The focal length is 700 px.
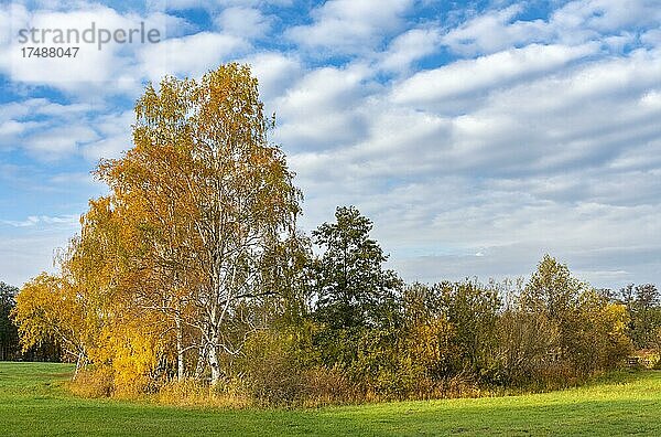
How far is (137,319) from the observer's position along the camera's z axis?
107 ft

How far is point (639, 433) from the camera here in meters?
17.8

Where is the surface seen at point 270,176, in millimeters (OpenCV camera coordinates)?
(-2807, -1983, 32656)

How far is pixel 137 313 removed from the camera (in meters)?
32.7

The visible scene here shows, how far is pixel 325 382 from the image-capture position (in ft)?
106

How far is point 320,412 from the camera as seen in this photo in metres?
26.8

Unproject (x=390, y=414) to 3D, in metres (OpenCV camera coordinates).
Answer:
(2.16, 7.03, 25.11)

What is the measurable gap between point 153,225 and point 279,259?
19.8 ft

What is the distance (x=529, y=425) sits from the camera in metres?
20.1

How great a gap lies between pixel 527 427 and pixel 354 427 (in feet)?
16.1

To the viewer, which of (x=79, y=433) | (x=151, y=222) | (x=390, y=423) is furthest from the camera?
(x=151, y=222)

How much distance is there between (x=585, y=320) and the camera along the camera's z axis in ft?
167

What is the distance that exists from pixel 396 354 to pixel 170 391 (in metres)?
11.3

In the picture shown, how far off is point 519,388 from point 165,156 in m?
23.8

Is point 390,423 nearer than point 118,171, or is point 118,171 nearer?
point 390,423

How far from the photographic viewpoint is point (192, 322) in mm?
34094

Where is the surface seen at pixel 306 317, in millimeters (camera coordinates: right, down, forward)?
(-1177, 4901, 34719)

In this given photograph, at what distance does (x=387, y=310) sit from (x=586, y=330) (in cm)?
2145

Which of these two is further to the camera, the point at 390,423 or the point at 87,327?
the point at 87,327

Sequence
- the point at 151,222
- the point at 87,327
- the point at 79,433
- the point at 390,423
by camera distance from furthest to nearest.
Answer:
1. the point at 87,327
2. the point at 151,222
3. the point at 390,423
4. the point at 79,433

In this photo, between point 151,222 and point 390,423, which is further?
point 151,222

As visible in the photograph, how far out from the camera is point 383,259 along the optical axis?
36.8 meters

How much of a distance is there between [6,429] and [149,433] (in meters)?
3.97
